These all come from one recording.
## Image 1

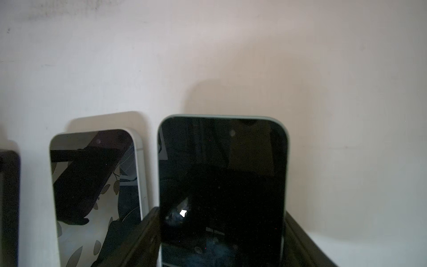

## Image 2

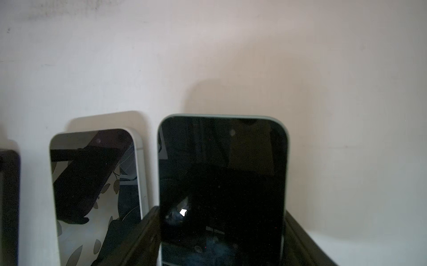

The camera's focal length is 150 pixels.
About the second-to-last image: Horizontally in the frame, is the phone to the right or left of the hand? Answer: left
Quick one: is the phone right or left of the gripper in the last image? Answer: left
